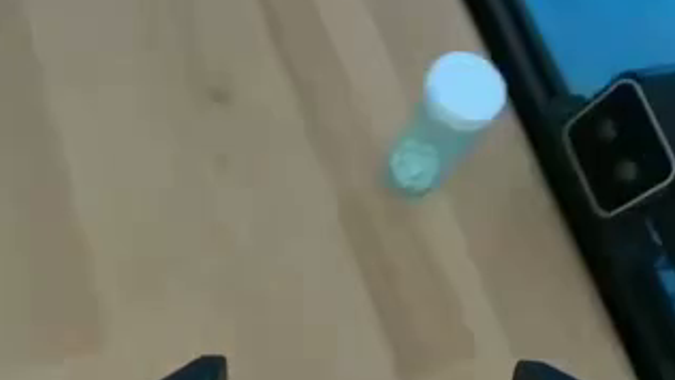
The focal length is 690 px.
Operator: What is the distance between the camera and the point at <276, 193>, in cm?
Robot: 26.9 centimeters
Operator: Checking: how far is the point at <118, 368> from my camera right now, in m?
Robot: 0.224 meters
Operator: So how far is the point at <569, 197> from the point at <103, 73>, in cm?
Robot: 19.8 centimeters
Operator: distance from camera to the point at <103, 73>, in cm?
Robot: 27.4 centimeters
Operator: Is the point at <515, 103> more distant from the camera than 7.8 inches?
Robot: yep
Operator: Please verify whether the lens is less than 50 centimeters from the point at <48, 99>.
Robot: yep
